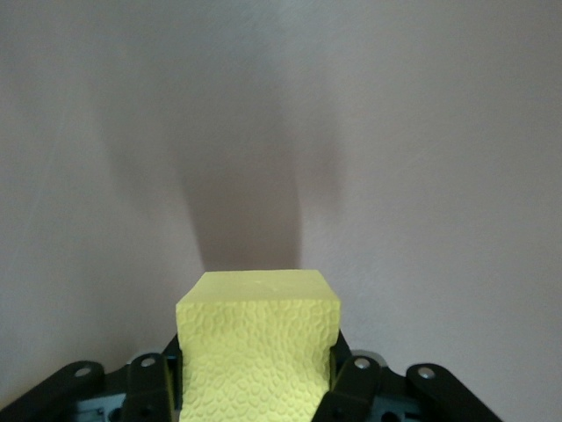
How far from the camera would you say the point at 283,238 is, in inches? 8.9
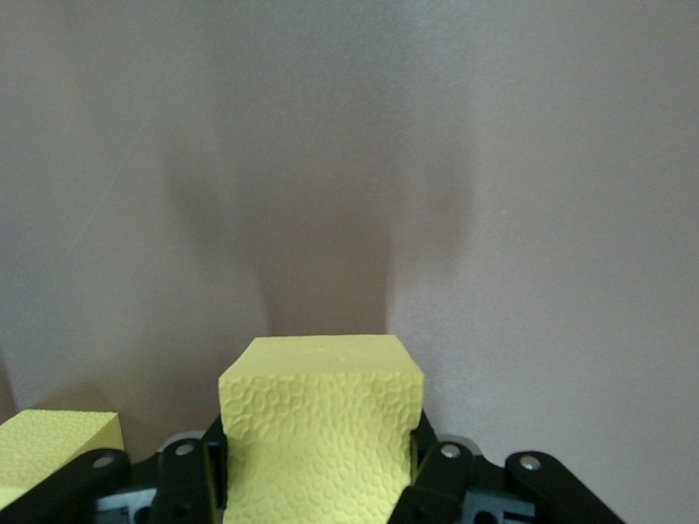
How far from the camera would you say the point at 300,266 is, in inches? 8.4
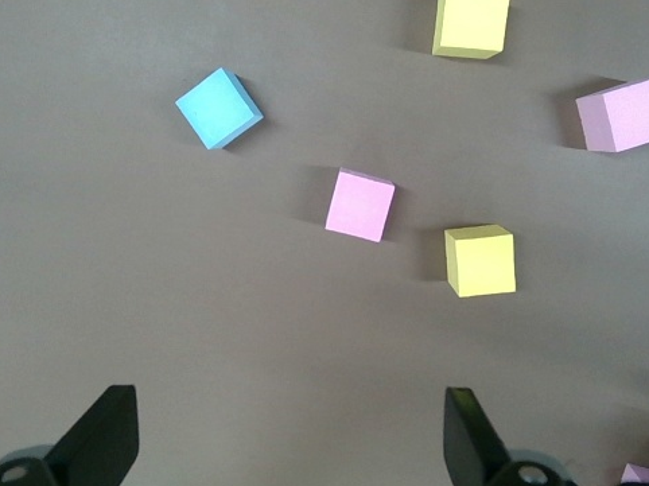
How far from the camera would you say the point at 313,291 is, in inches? 24.7
